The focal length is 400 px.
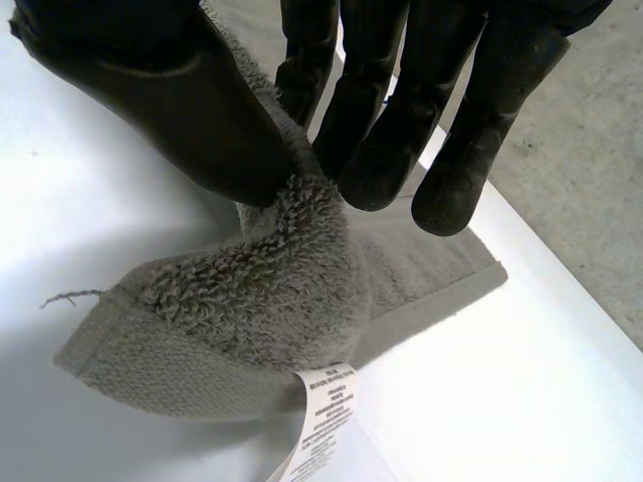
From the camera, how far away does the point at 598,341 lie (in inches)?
19.41

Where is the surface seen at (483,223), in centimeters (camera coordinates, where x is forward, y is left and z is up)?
(52.9, -22.2, 1.9)

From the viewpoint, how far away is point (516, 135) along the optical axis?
599 mm

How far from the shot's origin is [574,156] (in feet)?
1.851

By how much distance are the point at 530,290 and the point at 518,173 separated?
0.709 feet

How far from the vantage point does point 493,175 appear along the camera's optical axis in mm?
630

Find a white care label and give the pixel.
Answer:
(327,422)

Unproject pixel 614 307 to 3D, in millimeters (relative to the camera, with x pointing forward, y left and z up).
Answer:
(573, -434, -103)

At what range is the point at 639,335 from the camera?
22.13 inches

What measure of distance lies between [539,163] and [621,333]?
0.271 meters

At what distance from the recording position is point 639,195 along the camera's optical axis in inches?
20.90

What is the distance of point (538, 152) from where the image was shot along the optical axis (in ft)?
1.931

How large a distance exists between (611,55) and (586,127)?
92 millimetres

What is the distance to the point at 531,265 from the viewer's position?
527 millimetres

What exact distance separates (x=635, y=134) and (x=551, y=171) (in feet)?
0.347
